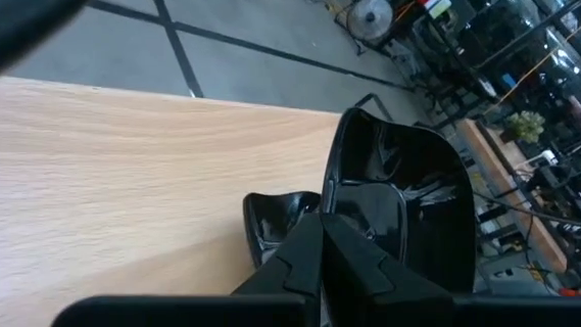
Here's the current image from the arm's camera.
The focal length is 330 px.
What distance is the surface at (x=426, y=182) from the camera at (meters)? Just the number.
0.151

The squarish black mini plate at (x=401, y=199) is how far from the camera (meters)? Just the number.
0.149

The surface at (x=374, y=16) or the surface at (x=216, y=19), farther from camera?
surface at (x=374, y=16)

